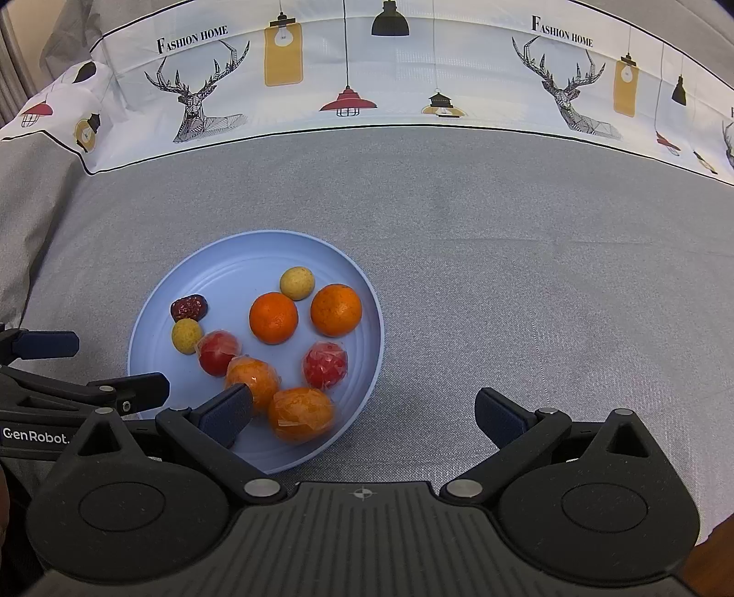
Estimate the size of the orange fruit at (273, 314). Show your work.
True size ≈ 3.8 cm
Opposite edges: (273, 292), (273, 344)
Size in the image = 344 - 292 = 52 px
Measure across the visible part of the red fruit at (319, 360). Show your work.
True size ≈ 2.8 cm
Opposite edges: (309, 350), (339, 380)
Size in the image = √((339 - 309)² + (380 - 350)²) = 42 px
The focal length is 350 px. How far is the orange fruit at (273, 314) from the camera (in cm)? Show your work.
Distance from the camera = focal length × true size / size in the image = 350 × 3.8 / 52 = 25.6 cm
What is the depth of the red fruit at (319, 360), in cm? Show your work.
Distance from the camera = focal length × true size / size in the image = 350 × 2.8 / 42 = 23.3 cm
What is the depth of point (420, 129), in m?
0.408
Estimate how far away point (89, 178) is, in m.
0.410
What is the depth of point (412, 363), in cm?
24.4
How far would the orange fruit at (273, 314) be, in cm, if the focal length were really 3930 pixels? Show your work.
Distance from the camera = focal length × true size / size in the image = 3930 × 3.8 / 52 = 287.2 cm
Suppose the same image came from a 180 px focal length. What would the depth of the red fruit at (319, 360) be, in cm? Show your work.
Distance from the camera = focal length × true size / size in the image = 180 × 2.8 / 42 = 12.0 cm
